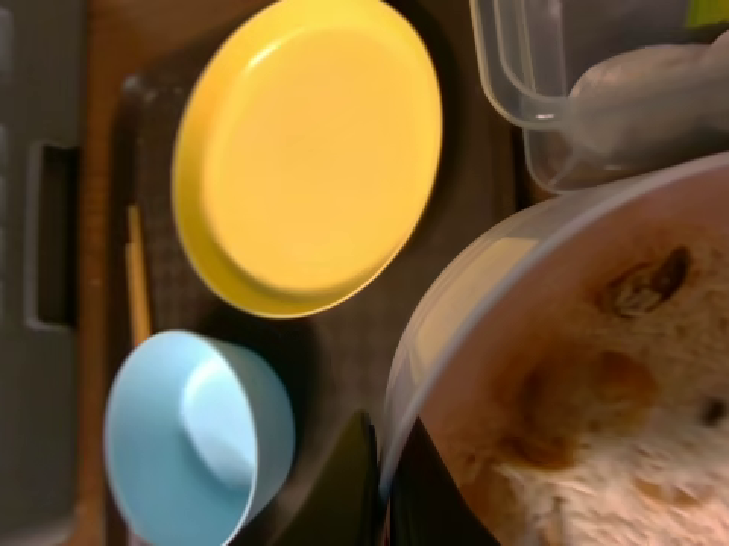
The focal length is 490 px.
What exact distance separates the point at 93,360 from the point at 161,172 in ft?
0.522

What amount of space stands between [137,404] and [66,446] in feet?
0.451

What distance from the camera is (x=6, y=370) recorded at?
0.359 m

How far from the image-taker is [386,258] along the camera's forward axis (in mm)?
249

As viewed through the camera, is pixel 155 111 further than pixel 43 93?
No

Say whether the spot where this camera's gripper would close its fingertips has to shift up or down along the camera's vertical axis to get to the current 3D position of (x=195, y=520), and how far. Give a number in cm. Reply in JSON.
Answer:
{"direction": "down", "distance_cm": 10.8}

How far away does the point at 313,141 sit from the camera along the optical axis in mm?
286

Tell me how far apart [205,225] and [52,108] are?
8.16 inches

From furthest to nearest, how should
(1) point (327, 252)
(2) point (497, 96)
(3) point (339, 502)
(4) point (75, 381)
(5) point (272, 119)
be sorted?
(4) point (75, 381), (5) point (272, 119), (1) point (327, 252), (2) point (497, 96), (3) point (339, 502)

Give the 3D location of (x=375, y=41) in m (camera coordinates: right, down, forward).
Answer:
(0.006, -0.125, 0.265)

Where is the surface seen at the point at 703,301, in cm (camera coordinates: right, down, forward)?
(7.5, 0.6, 10.7)

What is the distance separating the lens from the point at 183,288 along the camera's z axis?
33.8cm

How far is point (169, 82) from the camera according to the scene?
1.187 ft

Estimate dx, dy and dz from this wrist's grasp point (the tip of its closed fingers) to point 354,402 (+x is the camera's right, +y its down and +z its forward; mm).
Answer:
(-7, 35, 168)

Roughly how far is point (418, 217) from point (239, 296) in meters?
0.120

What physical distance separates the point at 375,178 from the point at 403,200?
22 millimetres

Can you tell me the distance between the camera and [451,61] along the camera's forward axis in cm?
24.8

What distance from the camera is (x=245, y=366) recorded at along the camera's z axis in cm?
26.5

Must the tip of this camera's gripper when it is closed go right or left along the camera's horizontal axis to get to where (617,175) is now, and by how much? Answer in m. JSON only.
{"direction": "right", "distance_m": 0.106}

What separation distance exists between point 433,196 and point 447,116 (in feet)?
0.136

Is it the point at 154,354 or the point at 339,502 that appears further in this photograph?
the point at 154,354

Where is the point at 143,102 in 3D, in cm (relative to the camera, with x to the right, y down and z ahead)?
(-16.8, -13.0, 37.7)

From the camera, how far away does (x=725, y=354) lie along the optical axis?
109 mm

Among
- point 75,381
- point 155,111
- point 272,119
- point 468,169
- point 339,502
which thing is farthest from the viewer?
point 75,381

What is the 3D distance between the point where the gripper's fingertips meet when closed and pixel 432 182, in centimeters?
16.7

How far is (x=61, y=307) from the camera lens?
398 millimetres
